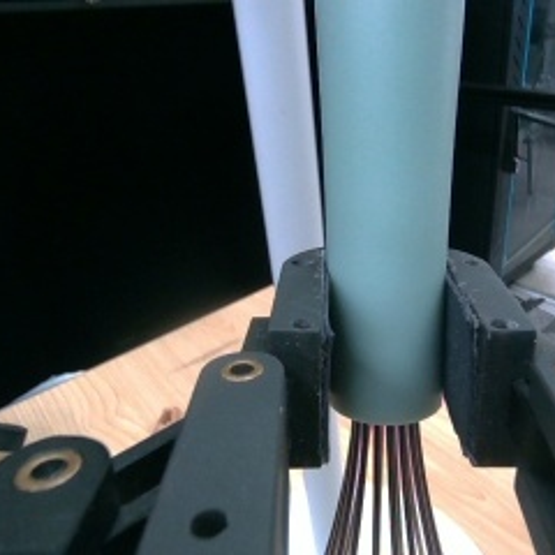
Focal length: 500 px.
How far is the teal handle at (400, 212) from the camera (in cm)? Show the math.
Physical size ~ 2.2 cm
Opposite edges: (324, 212), (449, 212)
Size in the image = 449 - 324 = 125 px
Distance = focal length * physical size / size in the image = 500 * 2.2 / 125 = 8.8 cm
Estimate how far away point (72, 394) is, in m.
0.521
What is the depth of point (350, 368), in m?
0.092
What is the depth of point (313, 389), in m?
0.076
